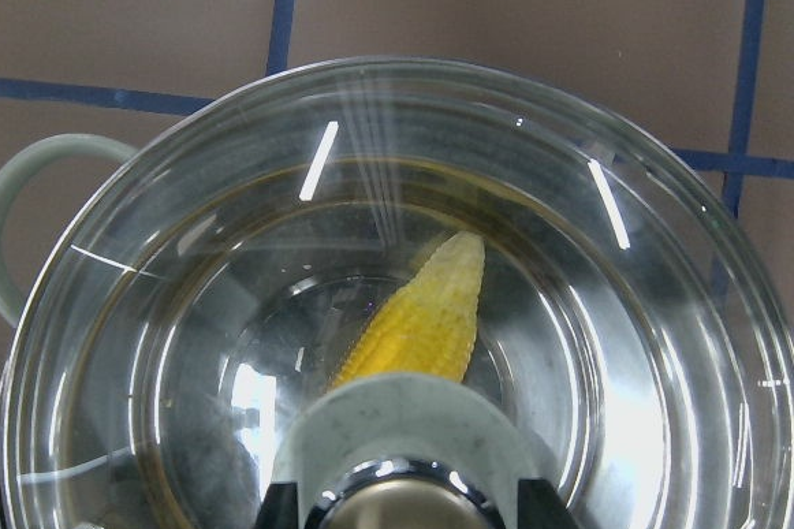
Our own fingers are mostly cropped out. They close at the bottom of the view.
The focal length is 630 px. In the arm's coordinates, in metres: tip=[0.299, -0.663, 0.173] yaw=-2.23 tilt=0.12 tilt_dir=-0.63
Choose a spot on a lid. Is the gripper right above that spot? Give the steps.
Lid: at (207, 297)
Where the gripper would land: (407, 517)
Error right in the picture ~ -0.074 m
Error up in the picture ~ 0.058 m
Picture right, in the arm's axes = (cos(yaw), sin(yaw)) = (cos(-2.23), sin(-2.23)) = (-0.612, -0.790)
Picture up, in the arm's axes = (-sin(yaw), cos(yaw)) = (0.790, -0.612)
Move = error right * picture right + error up * picture up = -0.074 * (-0.612, -0.790) + 0.058 * (0.790, -0.612) = (0.091, 0.023) m
Target = tip + move = (0.299, -0.663) + (0.091, 0.023) = (0.390, -0.640) m
Length of the move = sqrt(0.091**2 + 0.023**2) = 0.094 m
Lined up (within 0.02 m)? 0.094 >= 0.02, so no
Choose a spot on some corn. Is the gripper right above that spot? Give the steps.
Corn: at (421, 332)
Where the gripper would land: (407, 517)
Error right in the picture ~ 0.011 m
Error up in the picture ~ 0.043 m
Picture right, in the arm's axes = (cos(yaw), sin(yaw)) = (cos(-2.23), sin(-2.23)) = (-0.612, -0.790)
Picture up, in the arm's axes = (-sin(yaw), cos(yaw)) = (0.790, -0.612)
Move = error right * picture right + error up * picture up = 0.011 * (-0.612, -0.790) + 0.043 * (0.790, -0.612) = (0.027, -0.035) m
Target = tip + move = (0.299, -0.663) + (0.027, -0.035) = (0.326, -0.698) m
Length of the move = sqrt(0.027**2 + (-0.035)**2) = 0.044 m
Lined up (within 0.02 m)? 0.044 >= 0.02, so no
